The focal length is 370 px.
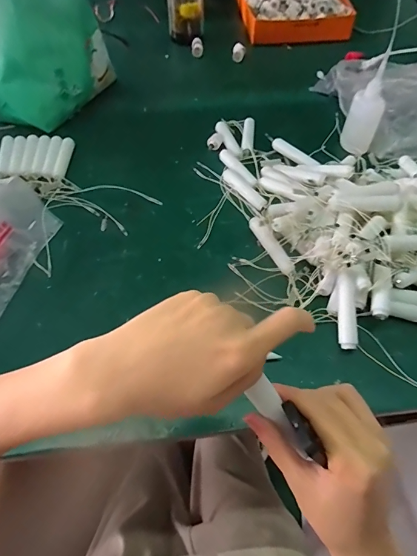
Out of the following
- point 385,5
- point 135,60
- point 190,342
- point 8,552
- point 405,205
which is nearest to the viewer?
point 190,342

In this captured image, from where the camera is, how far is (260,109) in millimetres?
660

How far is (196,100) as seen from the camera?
70.2 cm

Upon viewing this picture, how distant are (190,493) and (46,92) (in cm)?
69.8

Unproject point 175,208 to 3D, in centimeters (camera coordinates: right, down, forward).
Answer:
(-4.9, -10.2, 53.7)

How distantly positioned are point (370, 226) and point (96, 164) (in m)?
0.434

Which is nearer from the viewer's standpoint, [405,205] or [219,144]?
[405,205]

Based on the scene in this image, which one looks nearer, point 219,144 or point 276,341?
point 276,341

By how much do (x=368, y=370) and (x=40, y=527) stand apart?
58.7 cm

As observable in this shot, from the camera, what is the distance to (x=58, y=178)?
56.6cm

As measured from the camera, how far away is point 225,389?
0.707 feet

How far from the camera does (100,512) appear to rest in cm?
61.8

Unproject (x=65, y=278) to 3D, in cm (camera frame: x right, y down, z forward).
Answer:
(-18.6, 0.0, 47.3)

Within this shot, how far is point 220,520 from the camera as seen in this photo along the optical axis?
546 mm

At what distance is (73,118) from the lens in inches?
26.43

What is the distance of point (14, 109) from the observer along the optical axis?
61.9cm

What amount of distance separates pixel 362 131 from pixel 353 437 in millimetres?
497

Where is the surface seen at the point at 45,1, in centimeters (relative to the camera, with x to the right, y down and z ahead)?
(-23.0, -39.0, 51.5)

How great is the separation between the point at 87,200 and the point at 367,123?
0.442 m

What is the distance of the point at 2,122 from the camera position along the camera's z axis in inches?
26.84

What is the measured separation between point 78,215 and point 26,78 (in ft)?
0.840

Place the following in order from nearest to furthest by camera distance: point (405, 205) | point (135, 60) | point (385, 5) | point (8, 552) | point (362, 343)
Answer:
point (362, 343) → point (405, 205) → point (8, 552) → point (135, 60) → point (385, 5)

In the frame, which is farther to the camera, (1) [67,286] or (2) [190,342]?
(1) [67,286]
